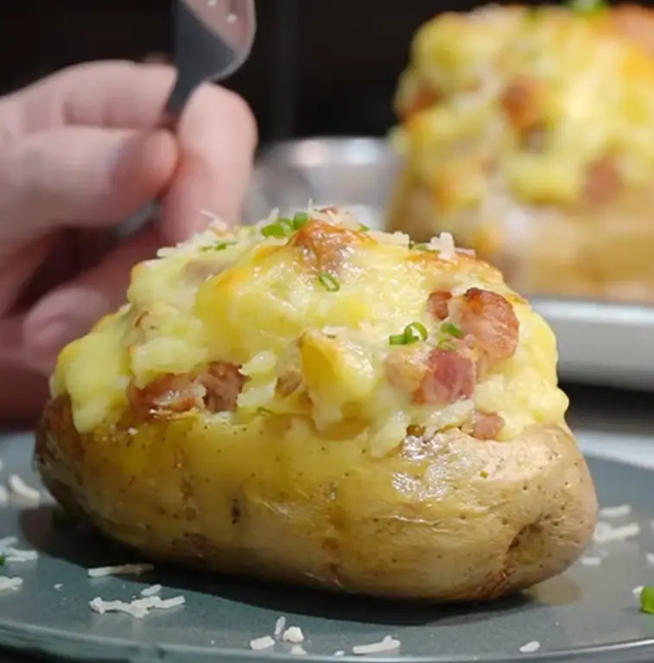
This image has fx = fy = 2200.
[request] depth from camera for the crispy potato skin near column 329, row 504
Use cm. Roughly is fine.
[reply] 43
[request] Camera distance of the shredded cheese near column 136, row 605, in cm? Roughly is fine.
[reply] 42
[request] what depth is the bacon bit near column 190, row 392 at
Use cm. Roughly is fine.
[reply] 45
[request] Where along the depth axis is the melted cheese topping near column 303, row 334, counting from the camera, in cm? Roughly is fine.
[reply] 43
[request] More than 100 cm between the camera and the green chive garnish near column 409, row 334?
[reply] no
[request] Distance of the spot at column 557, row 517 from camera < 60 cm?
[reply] yes
